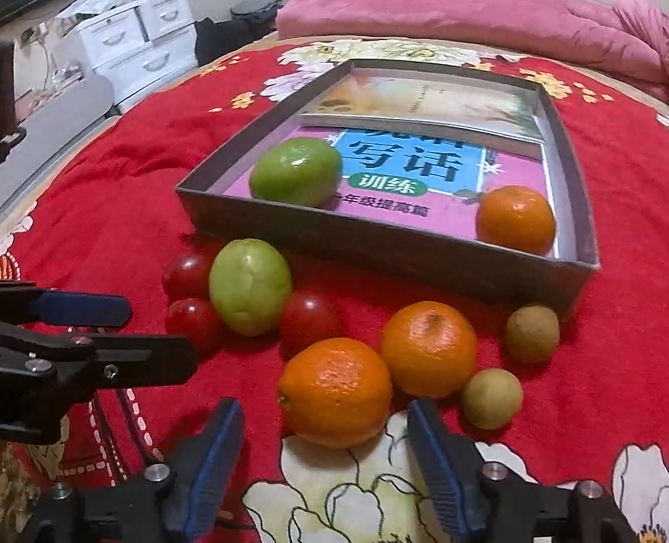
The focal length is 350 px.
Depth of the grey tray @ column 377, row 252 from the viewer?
156 mm
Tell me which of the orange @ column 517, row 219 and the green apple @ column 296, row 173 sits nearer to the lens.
The orange
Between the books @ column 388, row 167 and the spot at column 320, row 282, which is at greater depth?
The books @ column 388, row 167
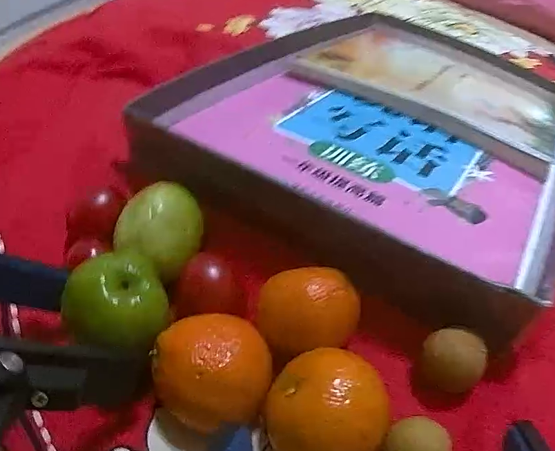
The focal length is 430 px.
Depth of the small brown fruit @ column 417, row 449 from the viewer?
111 mm
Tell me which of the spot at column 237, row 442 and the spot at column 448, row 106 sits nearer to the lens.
The spot at column 237, row 442
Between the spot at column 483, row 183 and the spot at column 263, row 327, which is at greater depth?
The spot at column 483, row 183
